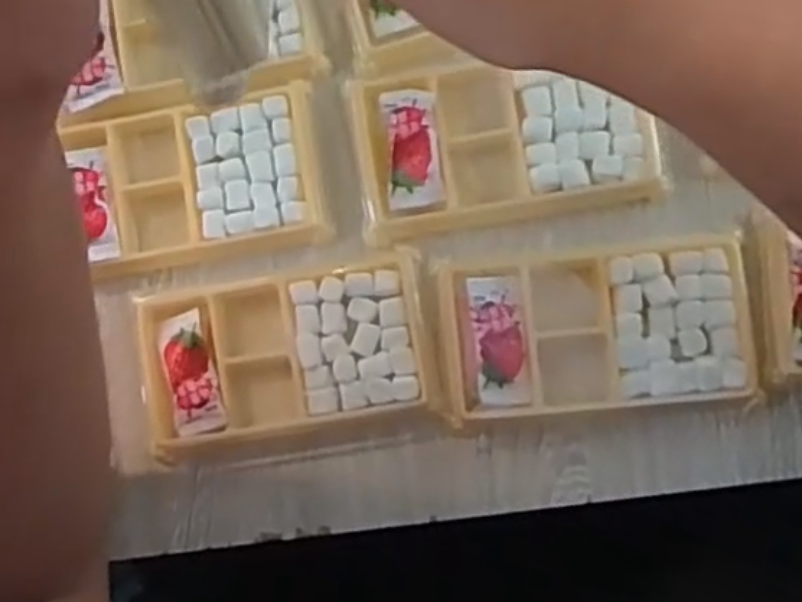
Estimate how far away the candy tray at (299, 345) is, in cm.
41.8
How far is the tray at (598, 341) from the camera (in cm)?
40.2
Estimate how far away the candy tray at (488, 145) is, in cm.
41.4
